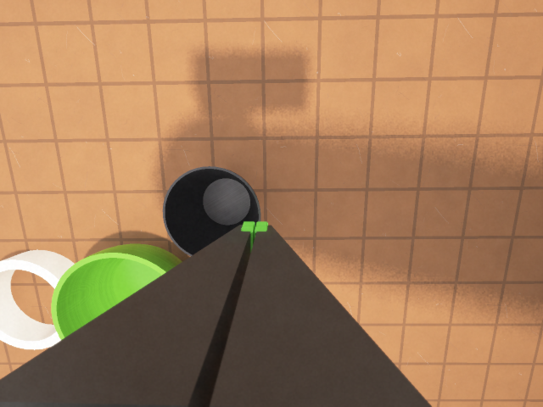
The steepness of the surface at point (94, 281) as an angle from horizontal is 66°.
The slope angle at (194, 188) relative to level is 76°.
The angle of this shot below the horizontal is 79°.
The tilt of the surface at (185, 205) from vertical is 13°.
